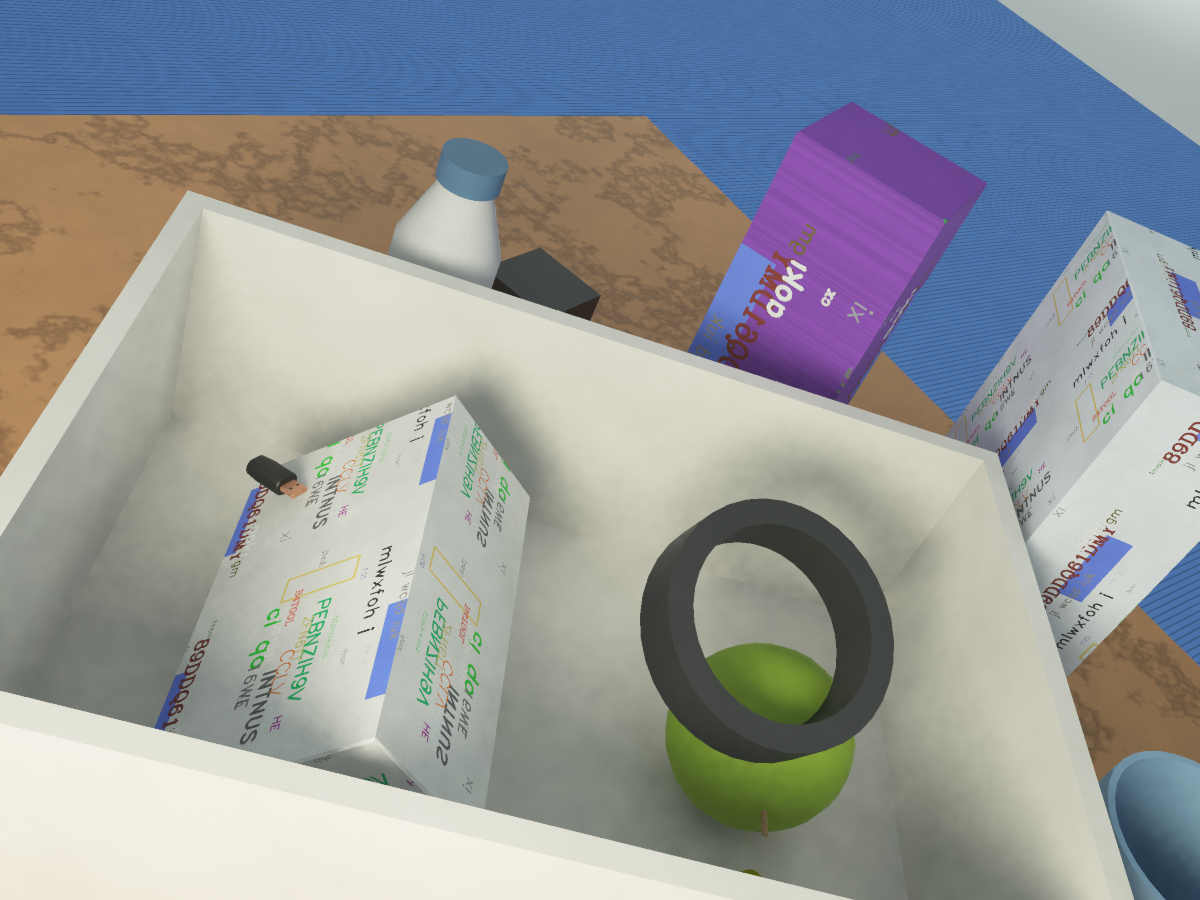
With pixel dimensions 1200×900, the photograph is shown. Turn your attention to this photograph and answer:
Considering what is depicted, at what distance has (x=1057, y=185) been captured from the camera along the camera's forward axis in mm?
3860

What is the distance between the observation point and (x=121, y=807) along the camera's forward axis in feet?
1.080

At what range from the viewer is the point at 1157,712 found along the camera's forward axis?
2.170ft

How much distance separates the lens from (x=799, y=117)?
353.4cm

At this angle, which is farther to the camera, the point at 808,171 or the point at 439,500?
the point at 808,171

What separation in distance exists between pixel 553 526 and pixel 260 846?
28.1 cm

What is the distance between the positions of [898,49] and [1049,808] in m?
4.281

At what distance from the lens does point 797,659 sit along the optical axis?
48.3cm

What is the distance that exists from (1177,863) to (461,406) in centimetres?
34.9

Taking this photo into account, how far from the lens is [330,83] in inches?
107.39

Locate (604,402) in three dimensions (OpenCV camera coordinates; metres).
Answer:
(0.002, -0.022, 0.548)

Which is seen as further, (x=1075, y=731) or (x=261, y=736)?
(x=1075, y=731)

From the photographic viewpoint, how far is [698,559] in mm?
442

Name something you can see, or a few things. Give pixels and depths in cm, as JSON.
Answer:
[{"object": "box", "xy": [836, 254], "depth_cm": 57.1}, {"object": "plug", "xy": [275, 476], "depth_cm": 46.9}]

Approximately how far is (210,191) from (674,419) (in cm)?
33.9

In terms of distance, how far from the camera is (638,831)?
0.489 m

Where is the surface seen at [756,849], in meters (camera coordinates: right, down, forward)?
(0.065, 0.166, 0.502)
